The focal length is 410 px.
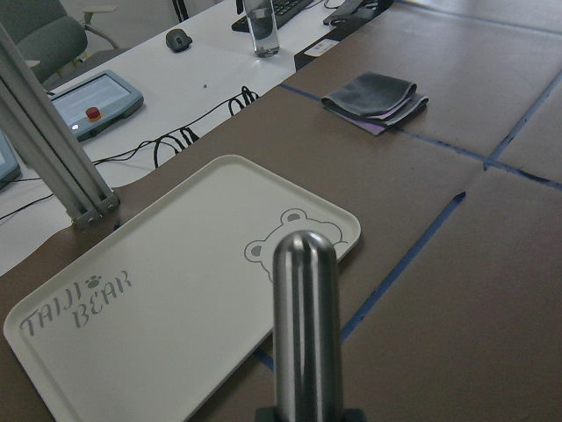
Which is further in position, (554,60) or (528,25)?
(528,25)

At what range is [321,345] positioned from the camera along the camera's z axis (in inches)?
5.25

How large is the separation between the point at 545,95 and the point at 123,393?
0.70 metres

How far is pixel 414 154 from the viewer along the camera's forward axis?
0.58 metres

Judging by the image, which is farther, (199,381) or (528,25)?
(528,25)

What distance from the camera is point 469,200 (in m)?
0.51

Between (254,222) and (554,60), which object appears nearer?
(254,222)

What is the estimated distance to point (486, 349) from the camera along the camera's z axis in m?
0.39

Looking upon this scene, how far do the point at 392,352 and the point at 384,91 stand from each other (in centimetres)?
43.6

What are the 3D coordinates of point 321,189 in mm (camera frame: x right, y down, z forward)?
(56, -33, 562)

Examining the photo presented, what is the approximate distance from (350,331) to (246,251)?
0.16 metres

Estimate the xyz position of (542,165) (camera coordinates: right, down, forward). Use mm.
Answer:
(339, -62, 529)

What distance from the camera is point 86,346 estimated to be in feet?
1.48

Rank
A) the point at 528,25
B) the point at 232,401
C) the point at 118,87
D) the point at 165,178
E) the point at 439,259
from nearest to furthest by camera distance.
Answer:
the point at 232,401 < the point at 439,259 < the point at 165,178 < the point at 528,25 < the point at 118,87

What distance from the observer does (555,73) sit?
659mm

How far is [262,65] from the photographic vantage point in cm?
103.7

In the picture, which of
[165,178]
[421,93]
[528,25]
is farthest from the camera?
[528,25]

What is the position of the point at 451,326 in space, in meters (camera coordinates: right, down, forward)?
(0.169, 0.112, 0.405)

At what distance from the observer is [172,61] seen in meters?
1.13

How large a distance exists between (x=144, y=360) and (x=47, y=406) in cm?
10.3

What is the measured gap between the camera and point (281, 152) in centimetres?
63.1

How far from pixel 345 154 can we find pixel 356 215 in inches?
4.83

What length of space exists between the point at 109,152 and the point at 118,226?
361 millimetres
